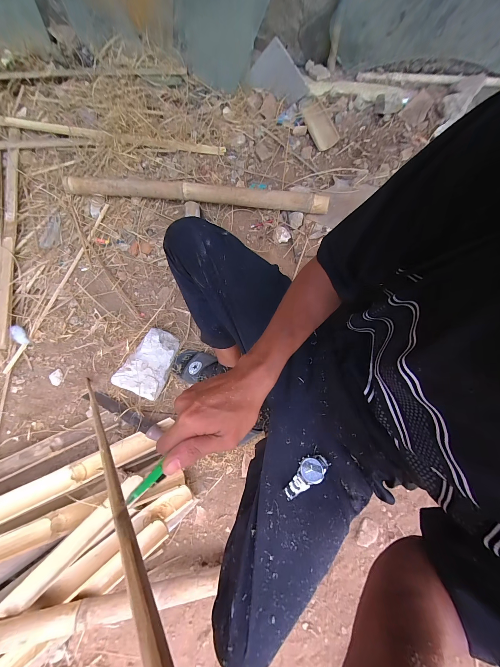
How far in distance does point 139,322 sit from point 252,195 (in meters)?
0.582

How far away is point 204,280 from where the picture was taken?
45.1cm

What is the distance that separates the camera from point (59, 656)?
2.099 ft

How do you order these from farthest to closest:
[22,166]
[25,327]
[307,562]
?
[22,166]
[25,327]
[307,562]

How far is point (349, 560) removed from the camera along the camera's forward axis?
66.1cm

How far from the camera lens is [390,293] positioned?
12.47 inches

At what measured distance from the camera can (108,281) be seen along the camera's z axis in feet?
2.854

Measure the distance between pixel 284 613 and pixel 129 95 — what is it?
5.718 feet

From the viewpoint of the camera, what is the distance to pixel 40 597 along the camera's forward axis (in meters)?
0.587

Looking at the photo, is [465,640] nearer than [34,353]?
Yes

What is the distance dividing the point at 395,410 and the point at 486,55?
127.1 cm

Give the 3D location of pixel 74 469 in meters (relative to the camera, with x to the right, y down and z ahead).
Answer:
(-0.474, 0.367, 0.658)

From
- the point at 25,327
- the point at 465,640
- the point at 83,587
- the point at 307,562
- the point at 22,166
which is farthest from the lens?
the point at 22,166

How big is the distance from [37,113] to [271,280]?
1549mm

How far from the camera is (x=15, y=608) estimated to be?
1.841 feet

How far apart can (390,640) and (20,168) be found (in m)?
1.642

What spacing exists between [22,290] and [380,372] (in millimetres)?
1137

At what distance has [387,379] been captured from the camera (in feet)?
0.952

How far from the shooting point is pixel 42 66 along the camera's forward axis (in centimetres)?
121.4

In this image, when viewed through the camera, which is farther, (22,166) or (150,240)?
(22,166)

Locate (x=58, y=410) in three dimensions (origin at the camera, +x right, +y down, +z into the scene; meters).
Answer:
(-0.615, 0.247, 0.783)

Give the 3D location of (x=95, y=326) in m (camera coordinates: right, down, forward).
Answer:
(-0.530, -0.025, 0.832)

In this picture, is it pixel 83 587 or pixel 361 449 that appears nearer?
pixel 361 449
